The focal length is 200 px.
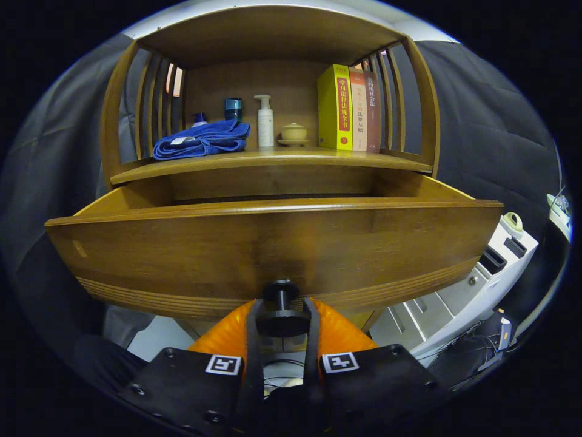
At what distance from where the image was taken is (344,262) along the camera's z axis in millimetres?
137

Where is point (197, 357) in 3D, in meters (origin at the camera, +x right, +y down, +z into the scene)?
(-0.039, 0.067, 0.056)

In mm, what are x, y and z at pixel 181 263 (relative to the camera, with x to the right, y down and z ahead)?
(-78, 36, 123)

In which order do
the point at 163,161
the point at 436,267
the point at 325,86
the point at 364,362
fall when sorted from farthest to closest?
the point at 325,86 > the point at 163,161 > the point at 436,267 > the point at 364,362

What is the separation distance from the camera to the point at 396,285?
0.522ft

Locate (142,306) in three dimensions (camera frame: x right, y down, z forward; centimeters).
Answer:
(-14.6, 9.7, 13.5)

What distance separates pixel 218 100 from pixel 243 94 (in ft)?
0.26

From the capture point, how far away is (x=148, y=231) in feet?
0.36

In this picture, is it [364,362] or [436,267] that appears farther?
[436,267]

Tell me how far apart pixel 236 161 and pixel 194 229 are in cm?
15.8

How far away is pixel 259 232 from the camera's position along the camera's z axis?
118 mm

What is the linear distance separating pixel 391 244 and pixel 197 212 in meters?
0.14

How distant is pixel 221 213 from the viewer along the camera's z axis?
11.0 cm

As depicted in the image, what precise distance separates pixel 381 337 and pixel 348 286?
673 millimetres

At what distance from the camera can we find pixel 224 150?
1.104ft

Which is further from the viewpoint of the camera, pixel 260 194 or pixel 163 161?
pixel 260 194

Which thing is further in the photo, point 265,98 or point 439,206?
point 265,98

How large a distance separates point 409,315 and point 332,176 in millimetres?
521

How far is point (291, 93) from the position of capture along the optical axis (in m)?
0.50

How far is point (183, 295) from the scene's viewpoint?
139mm

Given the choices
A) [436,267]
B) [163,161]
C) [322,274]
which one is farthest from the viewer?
[163,161]

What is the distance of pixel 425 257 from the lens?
0.15 meters

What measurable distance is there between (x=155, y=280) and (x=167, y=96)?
0.52 meters
